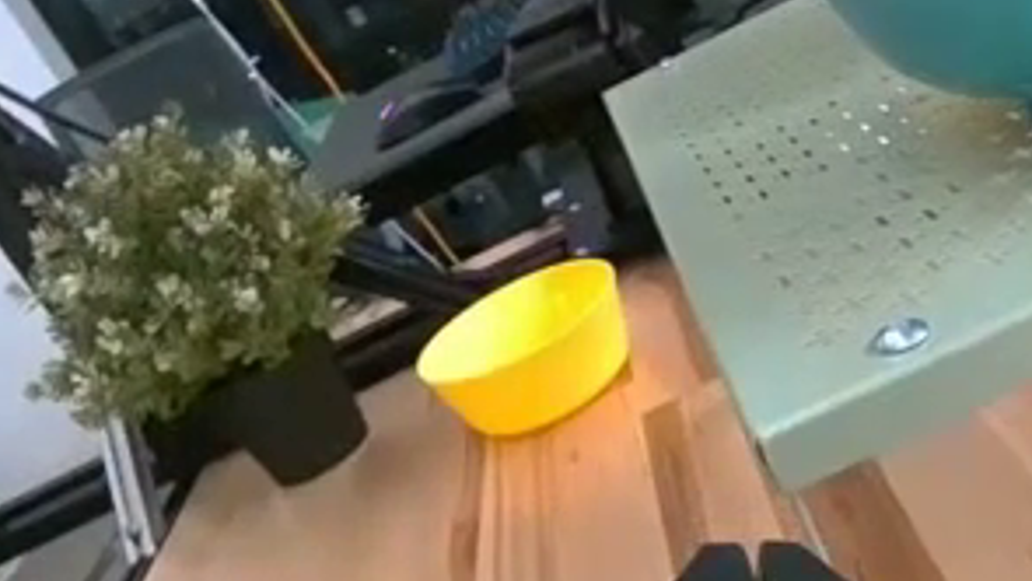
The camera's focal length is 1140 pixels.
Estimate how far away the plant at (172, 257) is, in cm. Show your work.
Actual span ≈ 14.1 cm
Edge pixels: (112, 142), (232, 372)
Span in the image = √((232 - 112)² + (372 - 142)²) = 259 px
Distance from the camera = focal length × actual span / span in the image = 1140 × 14.1 / 259 = 62.1 cm
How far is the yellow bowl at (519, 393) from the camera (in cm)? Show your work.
Actual span ≈ 10.5 cm
Edge pixels: (442, 398), (620, 308)
Span in the image = √((620 - 442)² + (398 - 308)²) = 199 px
Distance from the camera = focal length × actual span / span in the image = 1140 × 10.5 / 199 = 60.2 cm
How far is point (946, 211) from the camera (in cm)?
21.9
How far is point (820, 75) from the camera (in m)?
0.34
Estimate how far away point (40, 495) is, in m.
0.84
